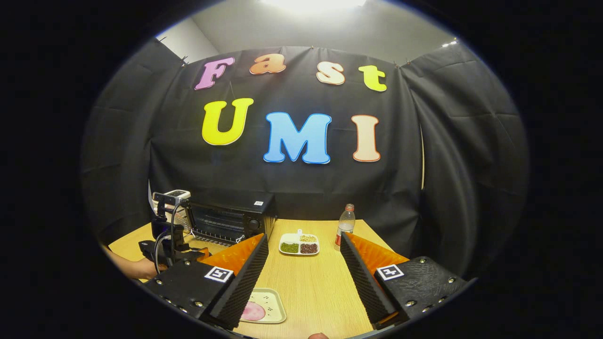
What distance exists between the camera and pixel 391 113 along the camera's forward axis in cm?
77.8

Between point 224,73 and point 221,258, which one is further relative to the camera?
point 224,73

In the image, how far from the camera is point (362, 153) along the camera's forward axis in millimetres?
778

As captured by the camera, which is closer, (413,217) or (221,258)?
(221,258)

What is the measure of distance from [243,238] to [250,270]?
46.1cm

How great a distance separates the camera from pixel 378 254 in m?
0.095

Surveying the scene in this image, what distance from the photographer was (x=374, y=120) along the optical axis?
77.5 centimetres

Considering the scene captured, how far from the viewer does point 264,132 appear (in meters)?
0.751

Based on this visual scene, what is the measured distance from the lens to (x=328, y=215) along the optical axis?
0.790 metres

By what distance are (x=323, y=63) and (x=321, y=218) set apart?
112.4cm

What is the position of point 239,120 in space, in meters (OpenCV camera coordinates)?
(-0.355, -0.329, 0.740)

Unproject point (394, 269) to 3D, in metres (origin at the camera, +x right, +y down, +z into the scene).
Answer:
(0.056, 0.067, 0.061)

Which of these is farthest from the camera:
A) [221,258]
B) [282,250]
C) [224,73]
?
[224,73]

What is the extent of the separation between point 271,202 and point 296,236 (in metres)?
0.197

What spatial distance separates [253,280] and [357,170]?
78.0 cm

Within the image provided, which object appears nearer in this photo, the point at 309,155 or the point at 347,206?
the point at 347,206

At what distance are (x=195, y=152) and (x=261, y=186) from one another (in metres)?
0.492

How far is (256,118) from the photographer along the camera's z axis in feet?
2.441

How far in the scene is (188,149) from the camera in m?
0.735

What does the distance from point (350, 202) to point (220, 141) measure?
2.695 ft

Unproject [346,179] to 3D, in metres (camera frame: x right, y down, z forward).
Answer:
(0.227, 0.038, 0.780)

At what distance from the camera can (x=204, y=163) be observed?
2.458 feet

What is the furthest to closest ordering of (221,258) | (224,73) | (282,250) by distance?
(224,73), (282,250), (221,258)
